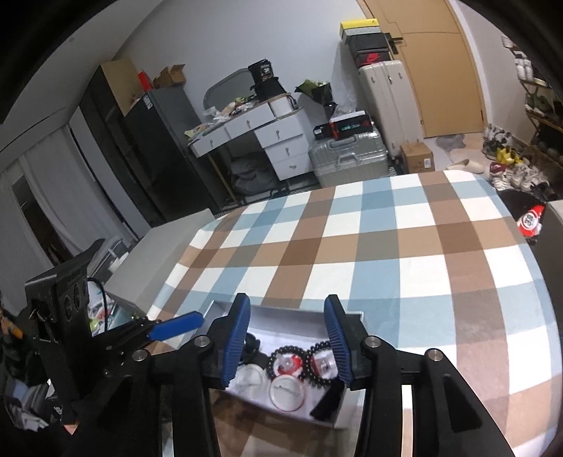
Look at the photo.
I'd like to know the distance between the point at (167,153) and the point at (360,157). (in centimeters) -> 167.2 centimeters
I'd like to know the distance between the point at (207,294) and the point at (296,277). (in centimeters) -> 17.9 centimeters
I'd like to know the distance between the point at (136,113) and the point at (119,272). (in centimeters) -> 175.6 centimeters
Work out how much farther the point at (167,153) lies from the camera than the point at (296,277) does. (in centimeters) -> 135.4 centimeters
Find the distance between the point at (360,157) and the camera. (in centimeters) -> 118.3 centimeters
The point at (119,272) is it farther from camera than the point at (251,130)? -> no
